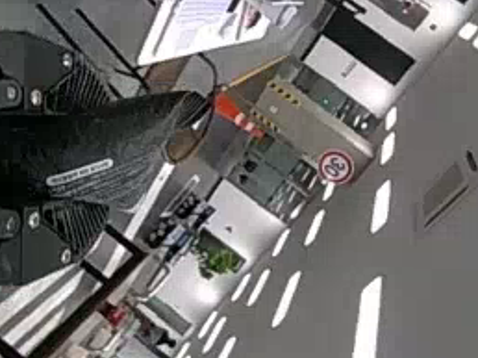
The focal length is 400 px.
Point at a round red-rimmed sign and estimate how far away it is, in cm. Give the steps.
Location: (336, 164)
Edges: (319, 166), (352, 166)
Apparent span = 352 − 319 = 33 px
Real span ≈ 41.1 cm
Depth = focal length × real span ÷ apparent span = 400 × 41.1 ÷ 33 = 498.2 cm
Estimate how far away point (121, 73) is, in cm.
250.4
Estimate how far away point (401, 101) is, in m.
9.634
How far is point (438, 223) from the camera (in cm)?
377.1
